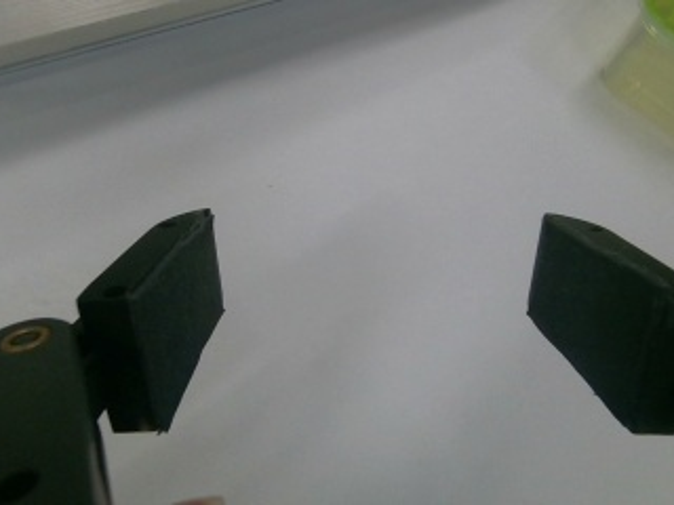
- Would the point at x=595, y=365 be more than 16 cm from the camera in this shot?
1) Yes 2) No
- 2
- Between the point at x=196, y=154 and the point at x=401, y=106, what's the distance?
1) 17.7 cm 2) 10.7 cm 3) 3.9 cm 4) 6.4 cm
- 2
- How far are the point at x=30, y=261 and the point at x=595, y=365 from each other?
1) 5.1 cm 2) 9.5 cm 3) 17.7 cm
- 3
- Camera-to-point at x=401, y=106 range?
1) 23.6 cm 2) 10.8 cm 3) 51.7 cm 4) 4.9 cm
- 1
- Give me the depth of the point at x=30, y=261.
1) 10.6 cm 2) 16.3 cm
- 2
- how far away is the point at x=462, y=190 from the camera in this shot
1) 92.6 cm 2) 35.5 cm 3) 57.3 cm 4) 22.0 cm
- 4
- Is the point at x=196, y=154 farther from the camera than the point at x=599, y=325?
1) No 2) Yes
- 2
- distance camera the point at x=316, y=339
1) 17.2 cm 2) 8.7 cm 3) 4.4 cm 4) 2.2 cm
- 1
